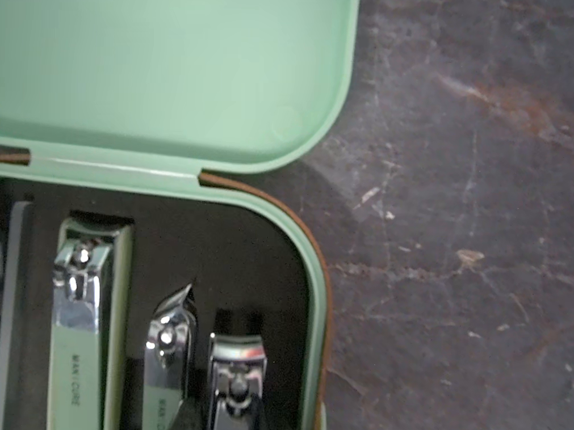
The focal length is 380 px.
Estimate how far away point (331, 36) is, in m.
0.107
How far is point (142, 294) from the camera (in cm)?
10.3
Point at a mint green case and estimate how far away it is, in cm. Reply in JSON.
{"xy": [137, 21], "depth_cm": 10.9}
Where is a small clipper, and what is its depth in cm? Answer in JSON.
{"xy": [171, 333], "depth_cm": 9.7}
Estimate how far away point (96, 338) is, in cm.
9.7
